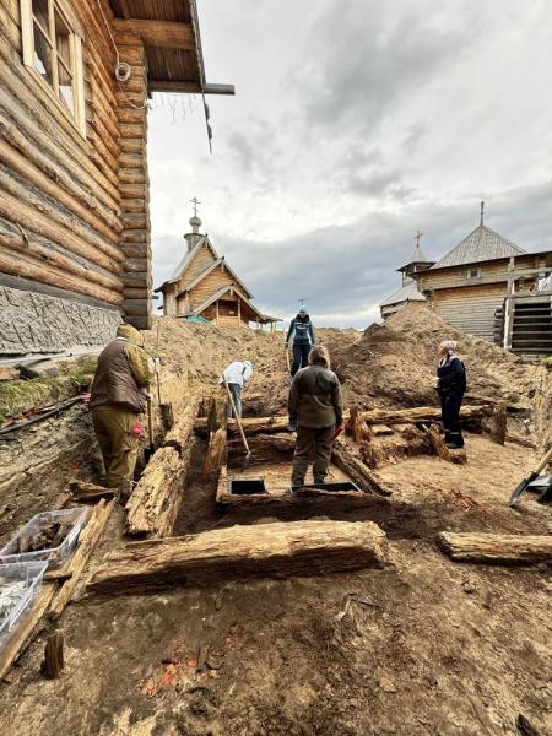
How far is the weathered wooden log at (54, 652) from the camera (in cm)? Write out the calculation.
Endpoints: (52, 631), (52, 680)
Actual size ≈ 25.2 cm
Size in the image = 680 - 631 = 49 px
Focal length ≈ 310 px
Distance = focal length × actual size / size in the image = 310 × 25.2 / 49 = 159.4 cm
